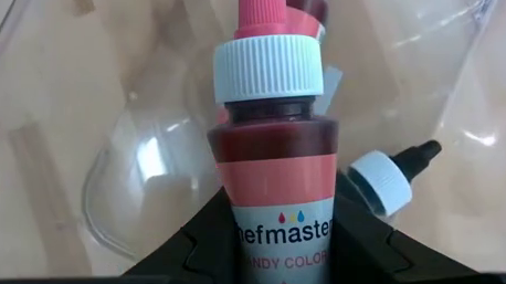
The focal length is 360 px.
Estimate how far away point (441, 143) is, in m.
0.184
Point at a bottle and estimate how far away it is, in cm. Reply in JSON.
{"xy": [274, 145], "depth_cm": 7.5}
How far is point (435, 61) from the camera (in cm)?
18.6
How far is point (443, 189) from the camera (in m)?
0.183
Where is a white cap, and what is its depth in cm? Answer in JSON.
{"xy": [266, 64], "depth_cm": 7.7}
